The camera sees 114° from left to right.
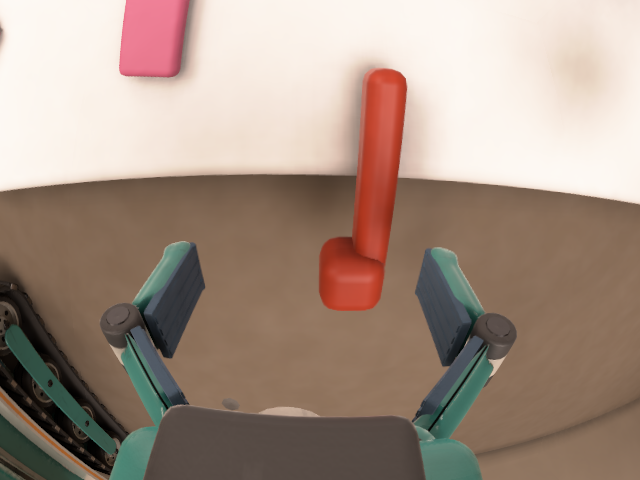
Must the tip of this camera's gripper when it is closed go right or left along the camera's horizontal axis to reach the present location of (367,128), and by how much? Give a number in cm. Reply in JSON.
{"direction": "right", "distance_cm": 2.7}

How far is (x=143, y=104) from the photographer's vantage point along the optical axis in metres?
0.163

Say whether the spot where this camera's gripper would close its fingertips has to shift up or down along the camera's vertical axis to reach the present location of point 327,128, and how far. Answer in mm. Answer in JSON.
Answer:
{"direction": "up", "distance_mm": 75}

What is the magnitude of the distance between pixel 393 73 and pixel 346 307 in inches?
5.11

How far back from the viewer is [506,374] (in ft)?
1.354

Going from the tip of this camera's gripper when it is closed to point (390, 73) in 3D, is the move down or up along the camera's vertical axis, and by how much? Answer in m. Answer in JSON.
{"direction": "up", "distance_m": 0.087}

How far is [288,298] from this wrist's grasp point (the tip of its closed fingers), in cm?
19.3

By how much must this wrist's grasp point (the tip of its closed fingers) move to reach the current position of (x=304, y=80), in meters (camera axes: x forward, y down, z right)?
(0.025, -0.099, -0.004)

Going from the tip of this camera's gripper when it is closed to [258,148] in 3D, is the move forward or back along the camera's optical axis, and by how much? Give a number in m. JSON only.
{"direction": "forward", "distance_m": 0.045}

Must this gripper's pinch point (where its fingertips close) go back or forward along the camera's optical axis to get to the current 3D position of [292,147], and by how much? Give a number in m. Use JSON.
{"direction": "forward", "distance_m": 0.045}

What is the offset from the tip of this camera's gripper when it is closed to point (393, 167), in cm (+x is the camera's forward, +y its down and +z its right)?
(1.6, -4.8, 4.0)

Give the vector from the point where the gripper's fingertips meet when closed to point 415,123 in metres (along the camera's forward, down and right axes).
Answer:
(0.036, -0.080, 0.060)

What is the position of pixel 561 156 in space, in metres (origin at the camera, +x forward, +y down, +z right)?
(0.177, -0.059, 0.171)

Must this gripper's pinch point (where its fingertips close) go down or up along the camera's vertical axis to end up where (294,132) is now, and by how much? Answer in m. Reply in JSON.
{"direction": "up", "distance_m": 0.073}

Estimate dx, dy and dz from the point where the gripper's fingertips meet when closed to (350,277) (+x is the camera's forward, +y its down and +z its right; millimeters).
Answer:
(39, 9, 21)

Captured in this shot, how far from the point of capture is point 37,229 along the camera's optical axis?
0.278 metres

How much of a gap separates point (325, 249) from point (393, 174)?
2.47 inches

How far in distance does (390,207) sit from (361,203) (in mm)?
15

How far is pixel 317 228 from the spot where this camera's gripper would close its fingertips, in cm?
14.4

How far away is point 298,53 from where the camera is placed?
0.152 meters
